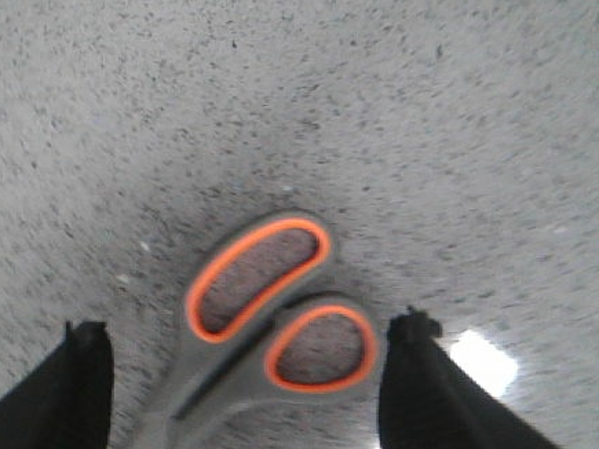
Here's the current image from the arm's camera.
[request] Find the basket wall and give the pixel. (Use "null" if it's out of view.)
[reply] null
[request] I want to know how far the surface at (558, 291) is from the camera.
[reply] Around 28.6 cm
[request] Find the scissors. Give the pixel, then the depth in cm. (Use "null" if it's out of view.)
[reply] (258, 327), 27.4 cm
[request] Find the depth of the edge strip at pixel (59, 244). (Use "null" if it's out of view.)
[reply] null
